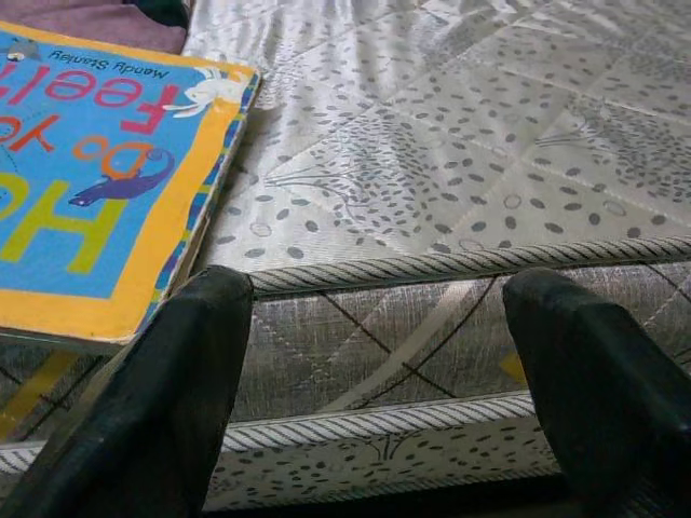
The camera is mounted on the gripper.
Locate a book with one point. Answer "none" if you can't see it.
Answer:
(86, 194)
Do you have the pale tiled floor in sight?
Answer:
no
